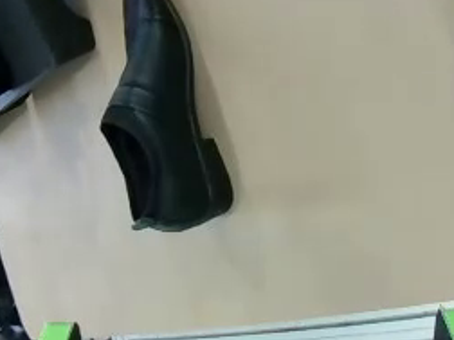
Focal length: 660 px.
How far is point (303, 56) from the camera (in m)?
0.548
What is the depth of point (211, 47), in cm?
63.2
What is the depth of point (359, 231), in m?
0.537
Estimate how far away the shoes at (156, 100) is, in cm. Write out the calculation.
Physical size ~ 9.6 cm
Endpoints: (102, 116), (194, 90)
Size in pixels = sqrt((194 - 102)**2 + (116 - 90)**2) = 96 px
Depth = focal length * physical size / size in pixels = 660 * 9.6 / 96 = 66.0 cm
